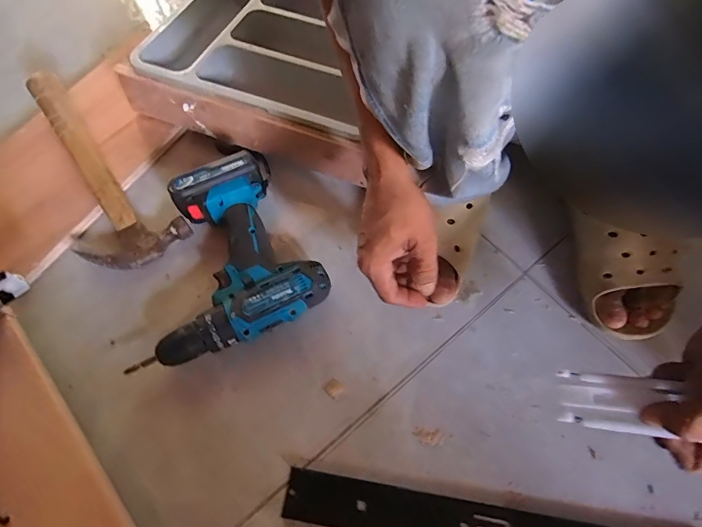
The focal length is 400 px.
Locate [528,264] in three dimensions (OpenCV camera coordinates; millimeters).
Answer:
(220, 2, 492)

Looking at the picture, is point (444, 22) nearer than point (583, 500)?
Yes

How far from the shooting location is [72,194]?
51.8cm

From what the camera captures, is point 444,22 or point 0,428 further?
point 0,428

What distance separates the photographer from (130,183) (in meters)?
0.548

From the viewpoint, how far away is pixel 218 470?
39.4cm

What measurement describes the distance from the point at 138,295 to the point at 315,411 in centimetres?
25.7

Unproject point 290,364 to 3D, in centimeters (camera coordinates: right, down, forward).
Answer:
(-6.7, 11.3, 44.2)

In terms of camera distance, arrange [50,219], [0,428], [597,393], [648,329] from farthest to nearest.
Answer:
[50,219]
[648,329]
[0,428]
[597,393]

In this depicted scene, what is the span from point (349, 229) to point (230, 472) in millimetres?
312

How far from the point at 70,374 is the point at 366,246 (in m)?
0.353

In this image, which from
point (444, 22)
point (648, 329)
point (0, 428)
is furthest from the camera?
point (648, 329)

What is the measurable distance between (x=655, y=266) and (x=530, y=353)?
0.544 ft

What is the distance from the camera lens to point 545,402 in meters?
0.422

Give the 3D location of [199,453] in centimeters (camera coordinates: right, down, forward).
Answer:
(-15.2, 19.1, 40.0)

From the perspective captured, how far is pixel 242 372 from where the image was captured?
0.438 m

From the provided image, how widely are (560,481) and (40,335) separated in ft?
1.882

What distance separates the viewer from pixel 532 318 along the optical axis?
1.546 feet

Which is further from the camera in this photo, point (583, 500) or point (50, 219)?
point (50, 219)

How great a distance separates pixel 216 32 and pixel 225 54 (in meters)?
0.143

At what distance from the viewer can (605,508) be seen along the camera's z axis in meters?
0.378

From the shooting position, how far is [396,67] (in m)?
0.165

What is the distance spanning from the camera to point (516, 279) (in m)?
0.484
